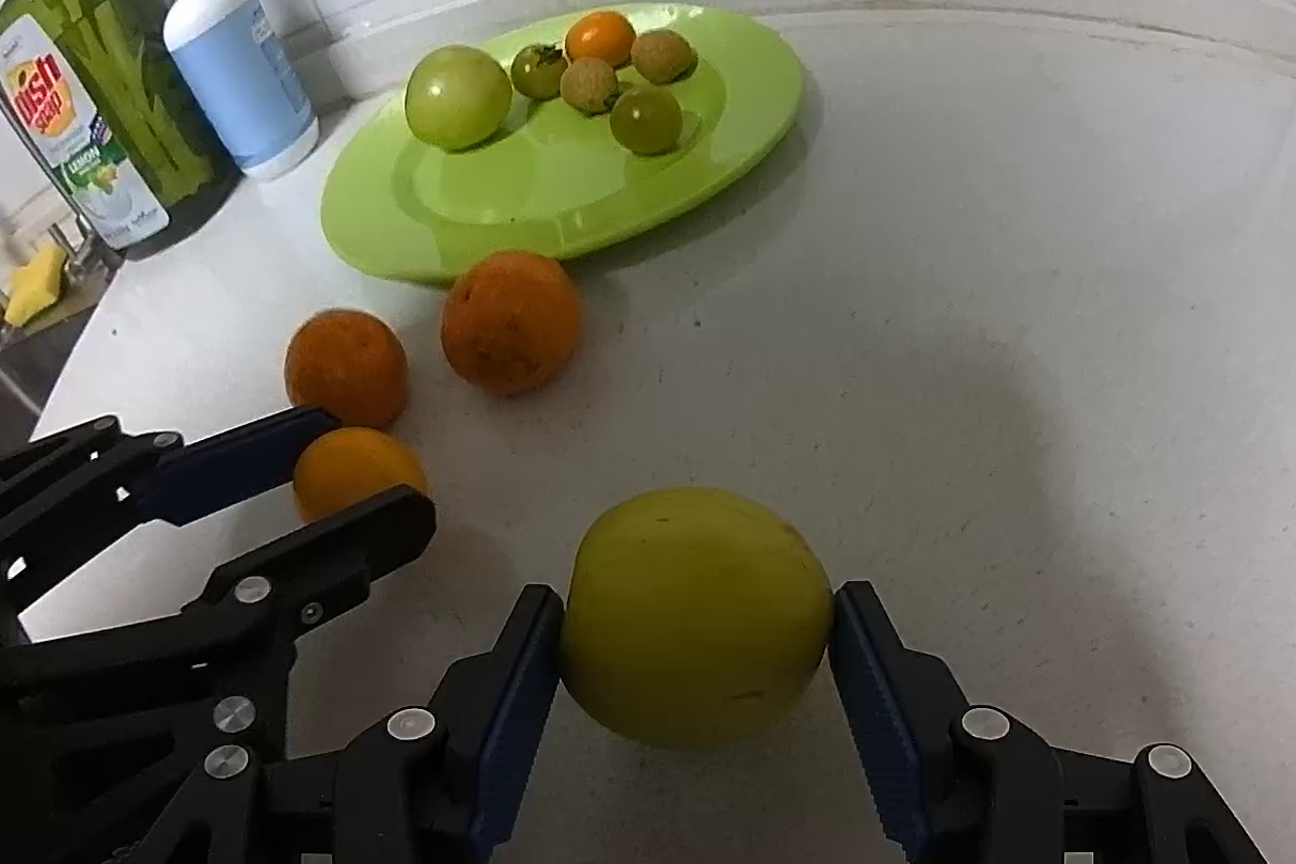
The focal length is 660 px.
**Question:** how far away is the green fruit located at (458, 96) from the camera in this shot
(in cm)
**Answer:** About 25.0 cm.

**Question:** how wide the orange located at (511, 314) is in cm?
**Answer:** Something like 4.2 cm.

**Question:** Tell me the width of the big yellow-green fruit located at (700, 612) in the real world. (in cm)
**Answer:** Looks like 4.4 cm.

**Question:** If I'm looking through this camera, how far away is the orange located at (511, 314) in cm?
**Answer:** Maybe 17.1 cm.

**Question:** Estimate, in the real 3D scene, the distance from the big yellow-green fruit located at (700, 612) to the green fruit located at (458, 96). (in cm)
**Answer:** Approximately 25.1 cm.

